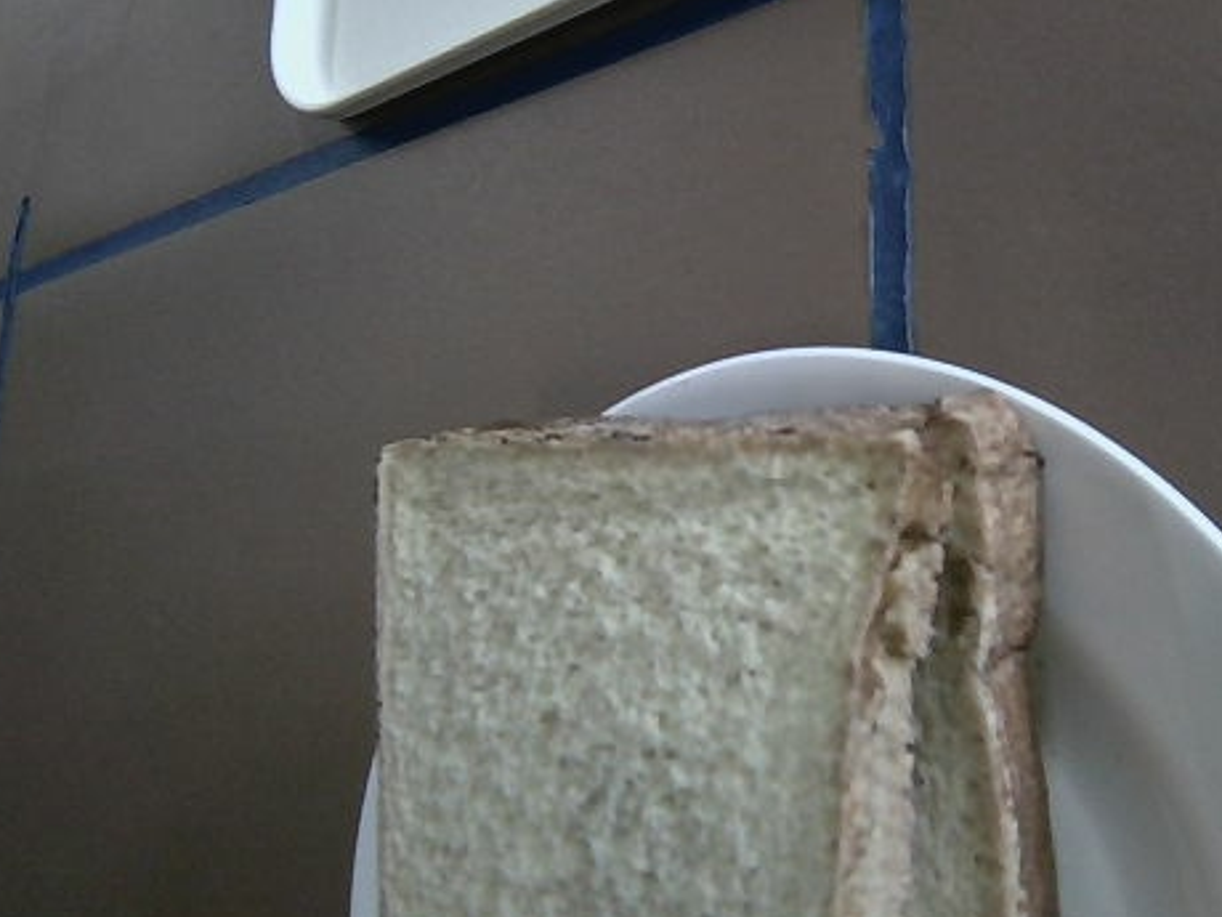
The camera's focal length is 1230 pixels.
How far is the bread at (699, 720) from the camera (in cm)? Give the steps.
Real size: about 9.2 cm
Opposite edges: (381, 720), (1000, 720)
Size in pixels = 1000 - 381 = 619 px
Distance = focal length * real size / size in pixels = 1230 * 9.2 / 619 = 18.3 cm
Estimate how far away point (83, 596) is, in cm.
41.7
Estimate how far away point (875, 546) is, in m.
0.159
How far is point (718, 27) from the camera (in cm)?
29.0
